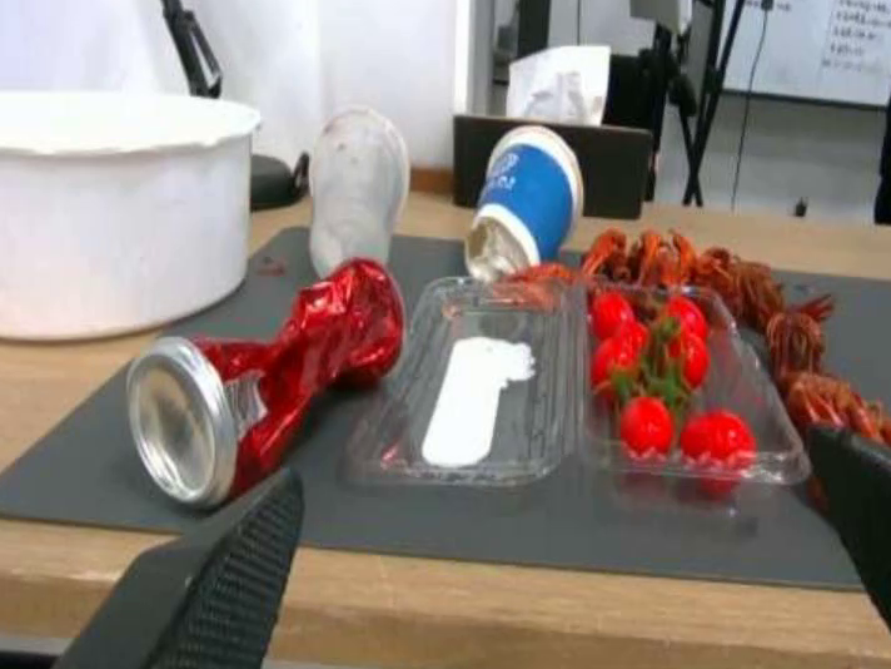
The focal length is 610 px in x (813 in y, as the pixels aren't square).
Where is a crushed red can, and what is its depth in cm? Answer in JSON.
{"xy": [219, 409], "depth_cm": 24.3}
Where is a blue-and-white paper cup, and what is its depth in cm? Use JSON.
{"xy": [531, 196], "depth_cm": 48.9}
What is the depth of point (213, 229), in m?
0.413
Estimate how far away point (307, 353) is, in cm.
30.4
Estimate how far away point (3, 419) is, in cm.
32.0
